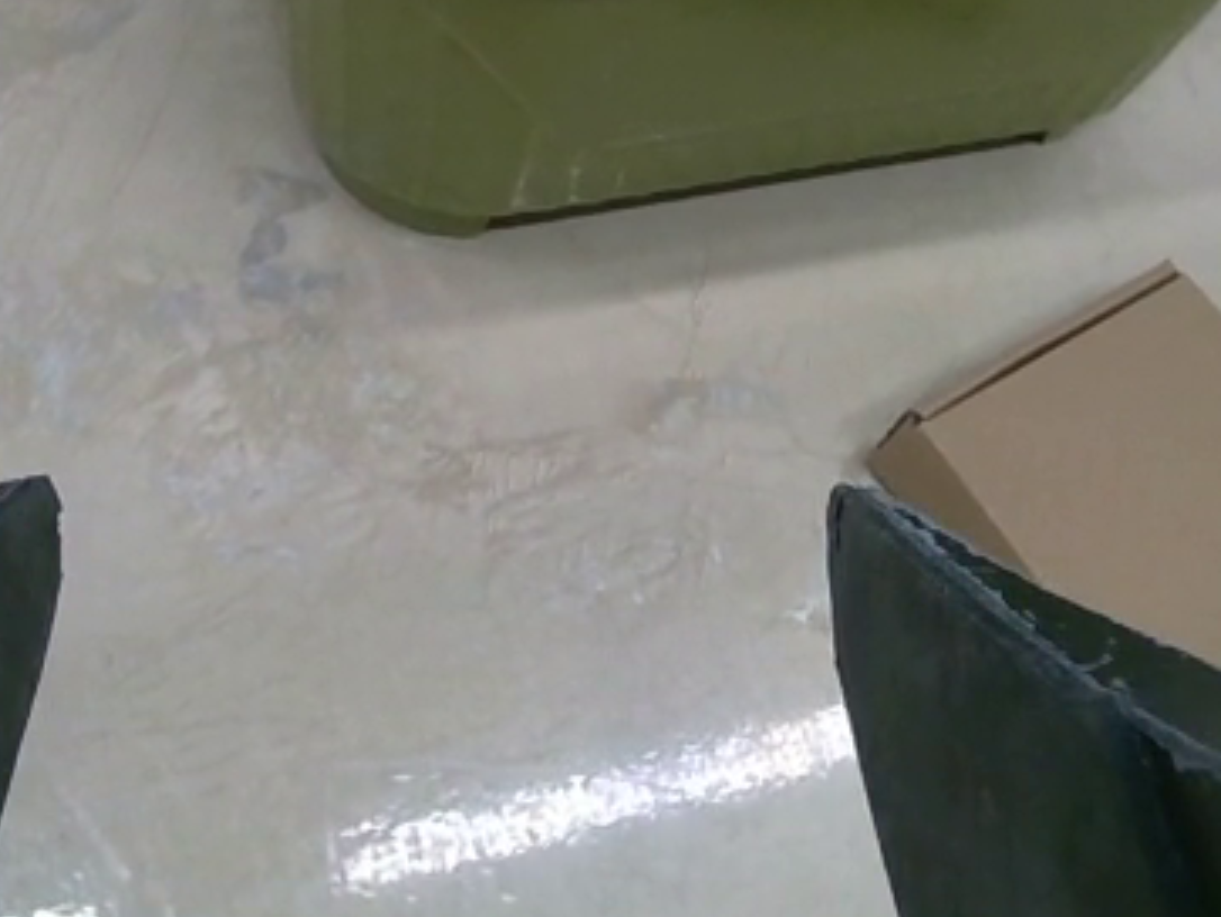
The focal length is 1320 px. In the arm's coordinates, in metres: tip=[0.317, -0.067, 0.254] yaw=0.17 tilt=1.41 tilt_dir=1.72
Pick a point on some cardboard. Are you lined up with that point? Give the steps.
Cardboard: at (1131, 456)
Where the gripper would land if it went straight down: (361, 873)
Offset right in the image: about 0.239 m
Offset up in the image: about 0.122 m
Image right, in the arm's axes = (cos(yaw), sin(yaw)) = (cos(0.17), sin(0.17)) = (0.986, 0.169)
Image up, in the arm's axes = (-sin(yaw), cos(yaw)) = (-0.169, 0.986)
Move = offset right * image right + offset up * image up = 0.239 * (0.986, 0.169) + 0.122 * (-0.169, 0.986) = (0.215, 0.161) m
Target = tip + move = (0.317, -0.067) + (0.215, 0.161) = (0.532, 0.094) m
Length of the move = sqrt(0.215^2 + 0.161^2) = 0.269 m
Lined up (within 0.02 m)? 0.269 >= 0.02, so no
